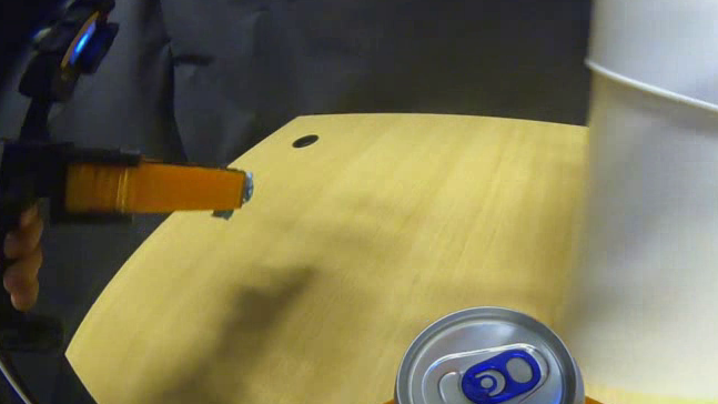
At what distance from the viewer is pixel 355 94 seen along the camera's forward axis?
2.524 ft

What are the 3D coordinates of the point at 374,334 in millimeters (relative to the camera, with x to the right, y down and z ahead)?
(9, 139, 314)

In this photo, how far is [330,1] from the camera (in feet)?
1.978

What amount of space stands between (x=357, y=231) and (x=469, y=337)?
349 mm

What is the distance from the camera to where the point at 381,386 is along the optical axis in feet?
0.861

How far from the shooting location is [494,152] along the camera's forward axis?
0.526m

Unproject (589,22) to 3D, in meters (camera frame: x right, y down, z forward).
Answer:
(0.310, -0.335, 0.398)

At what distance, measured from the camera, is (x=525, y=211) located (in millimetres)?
399

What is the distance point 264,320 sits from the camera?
376mm

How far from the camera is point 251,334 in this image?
36.2 centimetres

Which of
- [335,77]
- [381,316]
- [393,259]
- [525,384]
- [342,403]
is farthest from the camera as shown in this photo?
[335,77]

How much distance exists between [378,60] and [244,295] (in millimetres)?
534

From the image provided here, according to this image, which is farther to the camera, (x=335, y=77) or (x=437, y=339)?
(x=335, y=77)

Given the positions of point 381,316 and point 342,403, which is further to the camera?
point 381,316

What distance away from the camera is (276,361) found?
32.1cm

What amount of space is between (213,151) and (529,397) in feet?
3.267

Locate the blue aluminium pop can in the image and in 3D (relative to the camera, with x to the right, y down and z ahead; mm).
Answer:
(488, 384), at (39, 68, 96)

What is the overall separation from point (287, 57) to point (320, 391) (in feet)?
2.509
